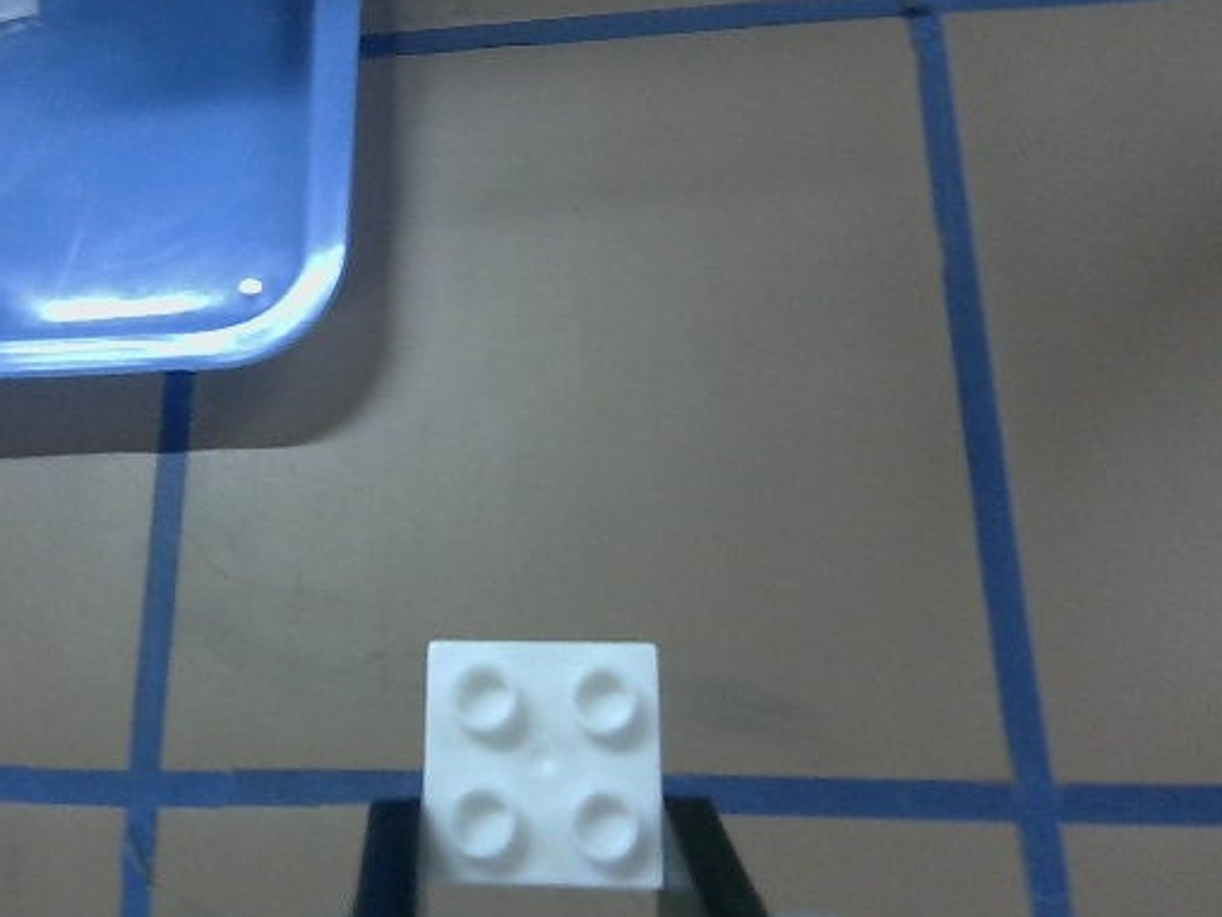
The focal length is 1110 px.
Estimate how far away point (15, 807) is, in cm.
32.2
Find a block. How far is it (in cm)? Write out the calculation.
Location: (541, 778)
Edge pixels: (542, 644), (542, 884)
Apparent span = 884 - 644 = 240 px
True span ~ 3.1 cm
Distance = focal length * true span / apparent span = 1110 * 3.1 / 240 = 14.3 cm
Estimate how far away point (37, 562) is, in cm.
34.4
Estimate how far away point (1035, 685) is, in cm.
28.8
